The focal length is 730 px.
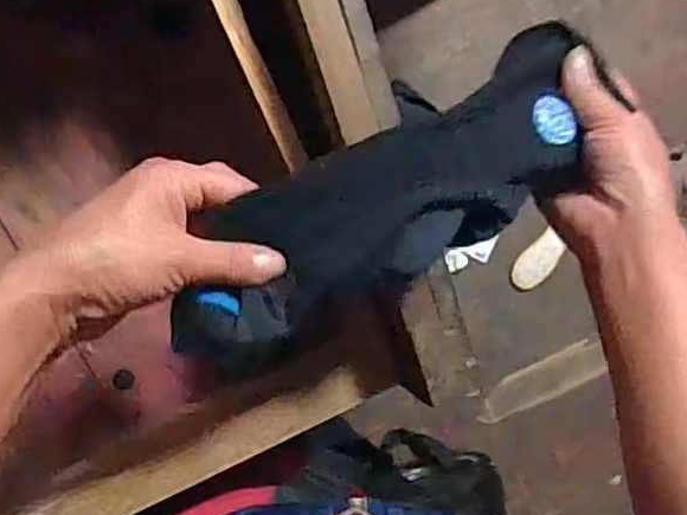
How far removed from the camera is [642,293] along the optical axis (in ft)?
1.198

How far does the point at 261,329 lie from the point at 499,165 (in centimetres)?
15.2

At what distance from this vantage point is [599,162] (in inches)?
15.69

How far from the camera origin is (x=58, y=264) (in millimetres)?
300

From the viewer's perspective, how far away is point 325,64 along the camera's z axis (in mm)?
398

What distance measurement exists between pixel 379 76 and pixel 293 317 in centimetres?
13.7

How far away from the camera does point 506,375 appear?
1241mm

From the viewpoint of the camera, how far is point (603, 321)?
37.9 cm

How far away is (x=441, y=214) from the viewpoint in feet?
1.220

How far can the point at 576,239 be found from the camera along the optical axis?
15.88 inches

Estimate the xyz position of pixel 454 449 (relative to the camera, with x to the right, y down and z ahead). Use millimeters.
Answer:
(194, 339, 1238)

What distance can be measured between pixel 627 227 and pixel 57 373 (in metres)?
0.387

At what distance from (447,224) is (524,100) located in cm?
9.4

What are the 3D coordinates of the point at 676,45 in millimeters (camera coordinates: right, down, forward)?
(528, -325, 1209)

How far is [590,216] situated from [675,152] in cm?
93.9

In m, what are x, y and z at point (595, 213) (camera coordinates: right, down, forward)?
(0.134, -0.021, 0.393)

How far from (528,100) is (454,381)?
0.527 feet

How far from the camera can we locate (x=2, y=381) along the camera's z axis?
0.963 ft
